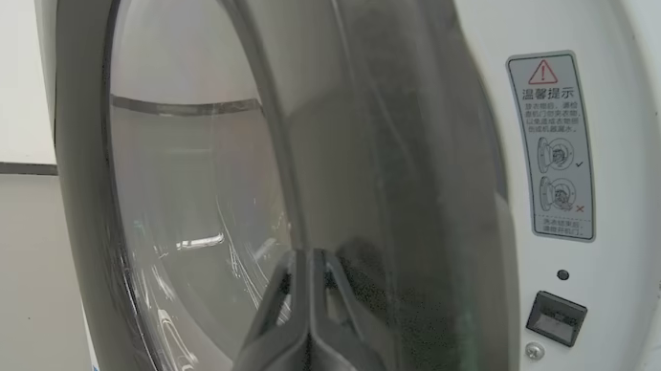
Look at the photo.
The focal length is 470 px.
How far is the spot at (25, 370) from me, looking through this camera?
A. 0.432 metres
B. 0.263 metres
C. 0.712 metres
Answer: C.
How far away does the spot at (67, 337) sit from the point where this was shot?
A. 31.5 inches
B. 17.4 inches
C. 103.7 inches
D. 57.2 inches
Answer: A.
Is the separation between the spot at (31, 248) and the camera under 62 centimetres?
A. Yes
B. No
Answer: B.
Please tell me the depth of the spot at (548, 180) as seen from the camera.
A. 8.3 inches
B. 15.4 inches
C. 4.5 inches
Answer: A.
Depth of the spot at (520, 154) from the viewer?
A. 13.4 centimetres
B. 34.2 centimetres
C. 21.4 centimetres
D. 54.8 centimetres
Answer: C.
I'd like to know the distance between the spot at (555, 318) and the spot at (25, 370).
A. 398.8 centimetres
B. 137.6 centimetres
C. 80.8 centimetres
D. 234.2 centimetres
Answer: C.
